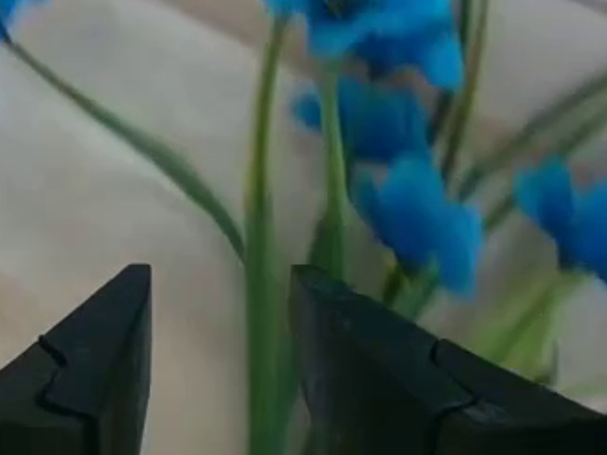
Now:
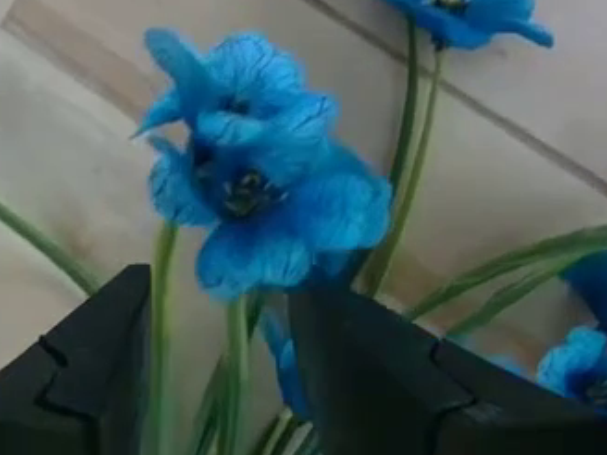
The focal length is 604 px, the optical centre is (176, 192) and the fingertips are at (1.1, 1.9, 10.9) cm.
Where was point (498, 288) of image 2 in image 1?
[570, 126]
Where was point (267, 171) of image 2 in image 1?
out of view
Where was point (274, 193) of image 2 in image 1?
out of view
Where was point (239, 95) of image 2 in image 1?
out of view
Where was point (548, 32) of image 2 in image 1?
out of view
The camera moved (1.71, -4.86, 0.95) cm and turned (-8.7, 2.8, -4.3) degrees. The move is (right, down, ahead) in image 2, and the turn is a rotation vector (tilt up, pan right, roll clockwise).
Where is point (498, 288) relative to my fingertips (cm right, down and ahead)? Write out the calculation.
Match in image 1: (570, 126)
Lens distortion: small
Without the rotation = (570, 126) rotated by (8.7, -2.8, 4.3) degrees = (545, 63)
Shift in y = 63 - 288 = -225 px
Pixels from centre = 63 - 192 = -129 px
Depth = (focal length * move down - pixels from centre * move ahead) / shift = (604 * (-4.86) - (-129) * 0.95) / (-225) = (-2935.44 - (-122.55)) / (-225) = -2812.89 / (-225) = 12.5 cm
Right of the camera = (x - centre x) * depth / focal length = (498 - 176) * 12.5 / 604 = 6.7 cm
Down from the camera = (y - centre y) * depth / focal length = (288 - 192) * 12.5 / 604 = 2.0 cm
From the fingertips = (right, down, depth) - fingertips = (6.7, 2.0, 12.5) - (1.1, 1.9, 10.9) = (5.6, 0.1, 1.6) cm
Is that point where the fingertips would close? no
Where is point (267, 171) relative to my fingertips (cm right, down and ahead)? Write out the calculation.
Match in image 1: out of view, so can't triangulate
Depth ≈ 9.1 cm
Right of the camera = (x - centre x) * depth / focal length = (267 - 176) * 9.1 / 604 = 1.4 cm
Down from the camera = (y - centre y) * depth / focal length = (171 - 192) * 9.1 / 604 = -0.3 cm
From the fingertips = (right, down, depth) - fingertips = (1.4, -0.3, 9.1) - (1.1, 1.9, 10.9) = (0.3, -2.2, -1.8) cm
Is that point where the fingertips would close? no
